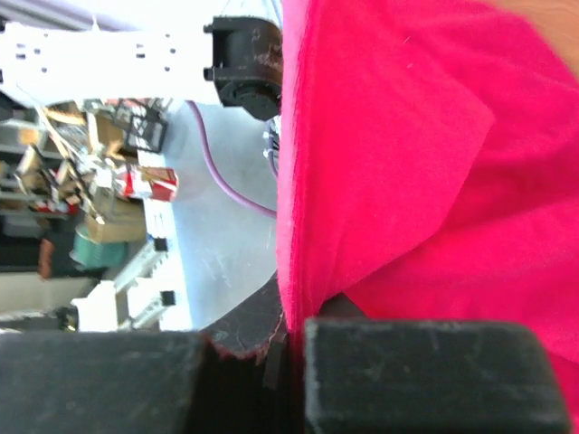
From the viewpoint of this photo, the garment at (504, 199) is 243 mm away.
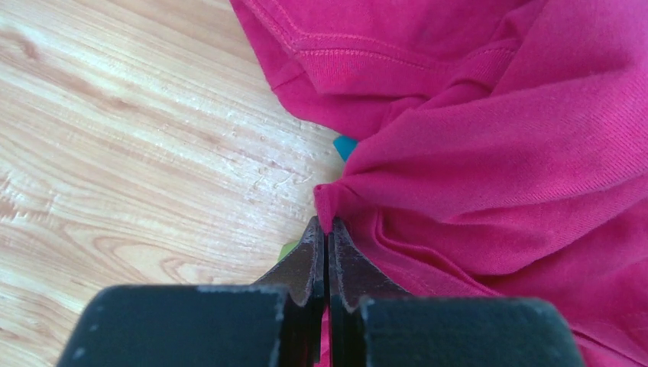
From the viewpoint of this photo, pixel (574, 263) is 155 mm away.
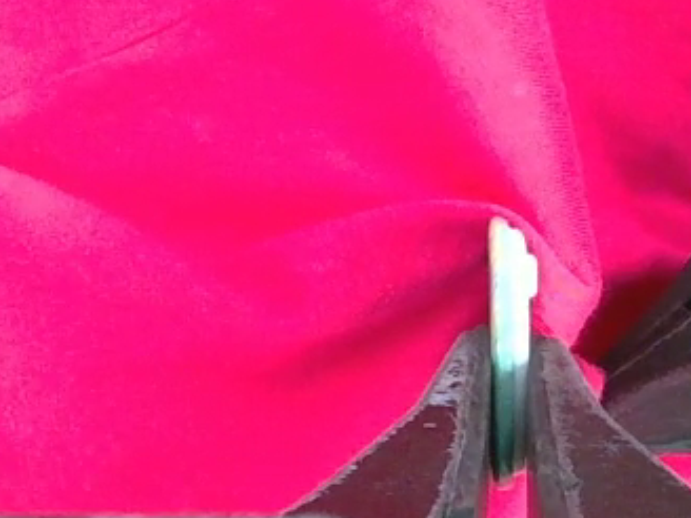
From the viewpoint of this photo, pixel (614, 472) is 87 mm away.
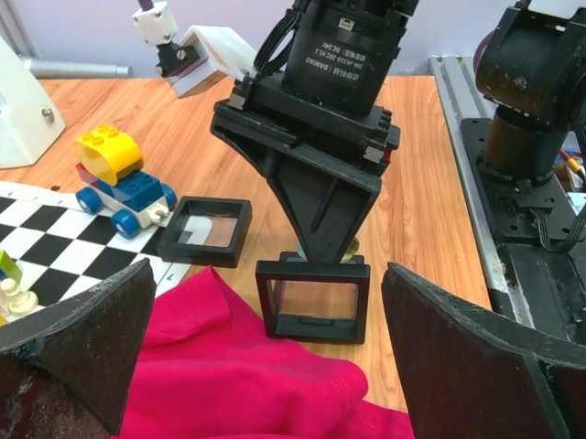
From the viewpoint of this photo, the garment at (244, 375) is 224 mm away.
